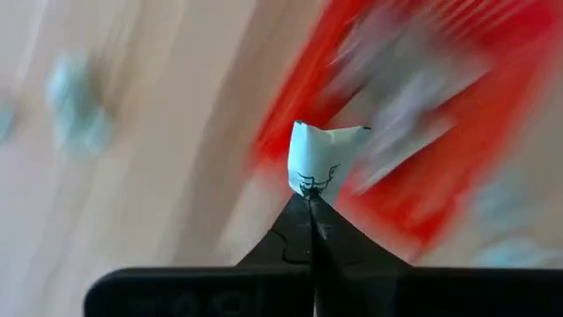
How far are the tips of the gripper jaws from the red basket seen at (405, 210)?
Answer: about 5.0 inches
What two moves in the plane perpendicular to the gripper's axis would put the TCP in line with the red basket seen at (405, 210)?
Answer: right 3.1 inches, then down 1.9 inches
